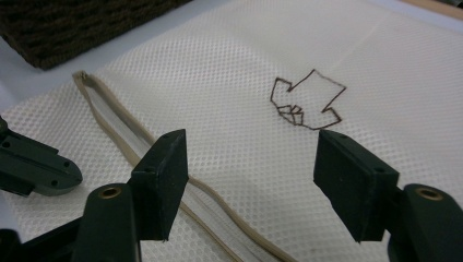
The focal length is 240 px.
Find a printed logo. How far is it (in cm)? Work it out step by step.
Position in the image: (307, 100)
Edge pixels: (271, 93), (332, 102)
Size in the image = sqrt((332 - 271)^2 + (102 - 93)^2) = 62 px
Physical size: about 4.8 cm
Distance = focal length * physical size / size in the image = 240 * 4.8 / 62 = 18.6 cm
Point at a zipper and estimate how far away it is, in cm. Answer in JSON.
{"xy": [202, 186], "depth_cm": 14.5}
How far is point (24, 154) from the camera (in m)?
0.126
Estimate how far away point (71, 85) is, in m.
0.191
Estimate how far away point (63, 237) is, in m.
0.061
